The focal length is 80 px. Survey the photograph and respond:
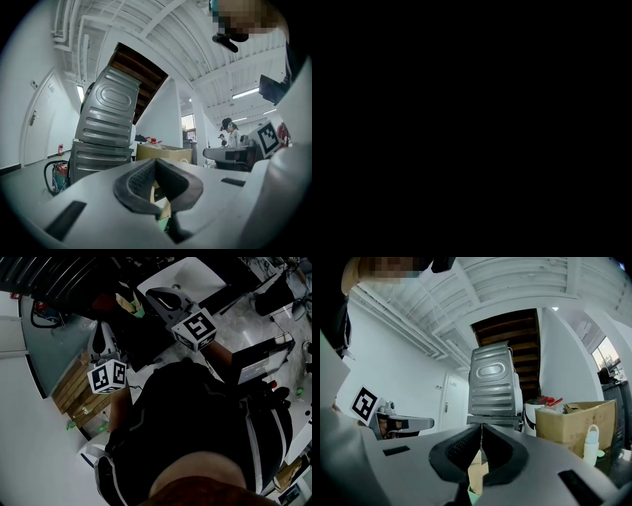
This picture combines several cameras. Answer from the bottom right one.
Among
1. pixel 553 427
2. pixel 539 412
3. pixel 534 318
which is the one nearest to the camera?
pixel 553 427

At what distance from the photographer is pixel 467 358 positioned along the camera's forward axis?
2184mm

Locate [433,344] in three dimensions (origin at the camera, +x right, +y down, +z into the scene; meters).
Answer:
(-0.946, -0.822, 1.640)

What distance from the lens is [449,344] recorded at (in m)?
1.743

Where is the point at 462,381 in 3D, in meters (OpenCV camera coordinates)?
(-0.502, -0.020, 3.086)

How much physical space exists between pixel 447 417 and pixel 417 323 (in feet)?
8.346

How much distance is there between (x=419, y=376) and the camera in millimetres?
1715

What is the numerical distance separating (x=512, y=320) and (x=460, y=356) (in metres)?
1.500

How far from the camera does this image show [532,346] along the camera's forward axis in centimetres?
135.4

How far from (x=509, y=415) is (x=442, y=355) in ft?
6.626

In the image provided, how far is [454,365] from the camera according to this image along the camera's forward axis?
2737 mm

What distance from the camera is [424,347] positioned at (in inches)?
67.82

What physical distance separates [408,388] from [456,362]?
1.581 m

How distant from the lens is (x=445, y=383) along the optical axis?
2.343 m

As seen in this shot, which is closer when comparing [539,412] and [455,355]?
[539,412]

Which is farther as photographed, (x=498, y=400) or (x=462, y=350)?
(x=462, y=350)

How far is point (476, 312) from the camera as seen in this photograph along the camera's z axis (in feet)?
3.621

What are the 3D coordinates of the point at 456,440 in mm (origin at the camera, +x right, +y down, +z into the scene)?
(-19, 54, 64)

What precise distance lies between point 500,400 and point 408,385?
184.5 cm

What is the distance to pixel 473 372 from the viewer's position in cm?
92.4

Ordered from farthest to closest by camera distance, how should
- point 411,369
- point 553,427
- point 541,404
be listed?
point 411,369 > point 541,404 > point 553,427

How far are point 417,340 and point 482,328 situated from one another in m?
1.443
